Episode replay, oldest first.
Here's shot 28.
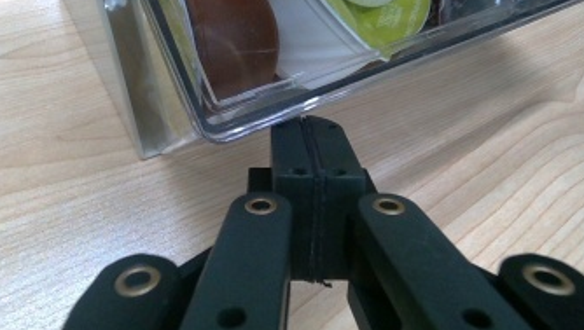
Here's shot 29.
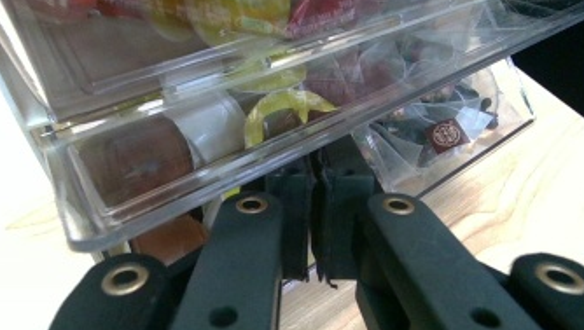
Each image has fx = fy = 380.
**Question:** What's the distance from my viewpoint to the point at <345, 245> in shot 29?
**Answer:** 3.4 in

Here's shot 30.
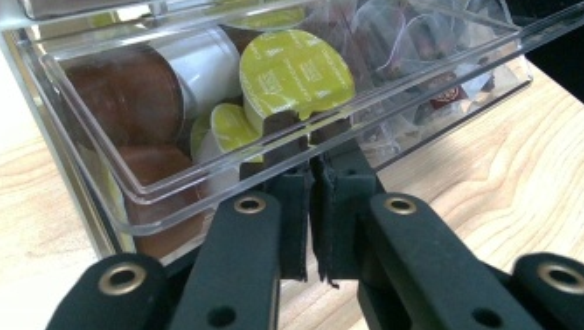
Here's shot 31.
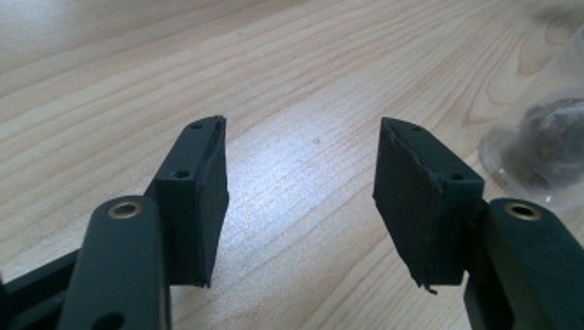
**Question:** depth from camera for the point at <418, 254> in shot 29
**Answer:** 2.5 in

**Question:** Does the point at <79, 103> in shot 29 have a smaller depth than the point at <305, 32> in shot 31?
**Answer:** Yes

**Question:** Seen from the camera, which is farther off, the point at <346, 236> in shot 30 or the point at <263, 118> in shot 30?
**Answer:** The point at <263, 118> in shot 30

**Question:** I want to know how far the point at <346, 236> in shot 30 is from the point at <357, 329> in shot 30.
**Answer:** 5.7 in

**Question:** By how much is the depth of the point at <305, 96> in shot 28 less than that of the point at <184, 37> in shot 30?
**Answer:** 2.4 in

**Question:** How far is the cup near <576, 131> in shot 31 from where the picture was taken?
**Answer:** 5.6 in

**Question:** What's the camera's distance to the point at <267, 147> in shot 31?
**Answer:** 6.0 in

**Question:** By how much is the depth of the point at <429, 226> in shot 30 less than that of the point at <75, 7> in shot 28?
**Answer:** 3.7 in

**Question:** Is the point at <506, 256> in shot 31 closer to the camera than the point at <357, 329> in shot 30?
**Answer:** Yes

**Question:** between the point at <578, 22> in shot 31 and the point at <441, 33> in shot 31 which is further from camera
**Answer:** The point at <578, 22> in shot 31

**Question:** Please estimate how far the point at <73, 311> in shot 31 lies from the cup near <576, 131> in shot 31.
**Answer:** 6.5 in

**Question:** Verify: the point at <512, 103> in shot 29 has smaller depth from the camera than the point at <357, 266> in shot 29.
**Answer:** No

